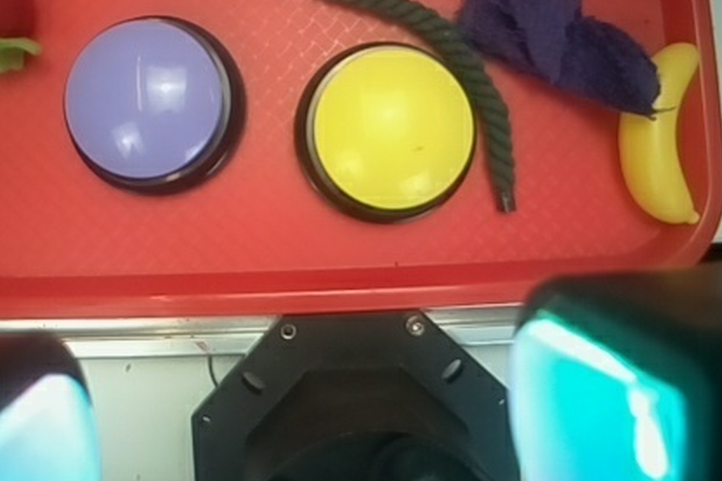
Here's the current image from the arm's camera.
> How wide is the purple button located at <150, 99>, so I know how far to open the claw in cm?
8.0
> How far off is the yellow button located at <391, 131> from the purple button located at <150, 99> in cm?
10.9
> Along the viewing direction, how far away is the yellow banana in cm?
27.2
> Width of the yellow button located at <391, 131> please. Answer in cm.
8.0
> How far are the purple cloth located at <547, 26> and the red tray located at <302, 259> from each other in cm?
16.3
